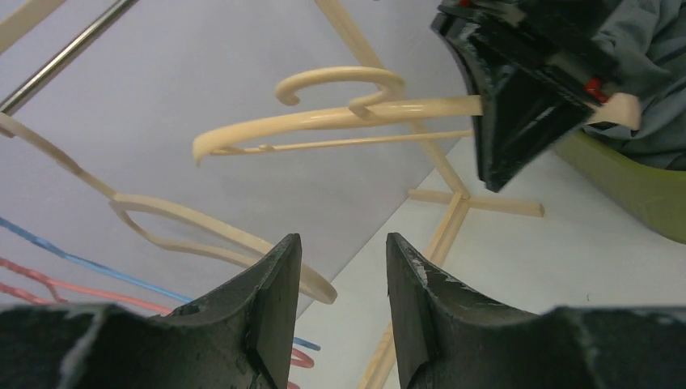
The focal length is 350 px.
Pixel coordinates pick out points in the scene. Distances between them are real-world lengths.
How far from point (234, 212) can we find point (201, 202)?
0.192 feet

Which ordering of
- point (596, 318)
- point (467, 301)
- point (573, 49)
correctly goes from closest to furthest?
point (596, 318) < point (467, 301) < point (573, 49)

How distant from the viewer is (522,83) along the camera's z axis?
202mm

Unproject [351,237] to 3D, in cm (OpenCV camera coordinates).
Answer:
(0.6, 8.8, 74.4)

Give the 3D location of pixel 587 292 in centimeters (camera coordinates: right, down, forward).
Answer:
(31.7, 12.8, 45.9)

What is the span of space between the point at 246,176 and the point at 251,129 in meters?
0.353

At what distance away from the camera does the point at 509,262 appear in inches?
21.58

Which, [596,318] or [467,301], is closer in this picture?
[596,318]

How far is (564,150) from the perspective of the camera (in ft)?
1.742

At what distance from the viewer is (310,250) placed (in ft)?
2.327

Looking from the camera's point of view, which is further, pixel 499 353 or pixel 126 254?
pixel 126 254

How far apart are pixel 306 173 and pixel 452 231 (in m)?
0.288

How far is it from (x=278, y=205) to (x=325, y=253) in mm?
153

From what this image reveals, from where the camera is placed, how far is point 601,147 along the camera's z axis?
388mm

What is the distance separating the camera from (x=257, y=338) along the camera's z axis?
72mm

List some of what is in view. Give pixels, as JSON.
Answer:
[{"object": "hanger", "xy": [340, 117]}]

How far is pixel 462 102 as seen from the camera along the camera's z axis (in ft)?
0.745

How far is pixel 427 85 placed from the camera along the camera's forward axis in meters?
0.705
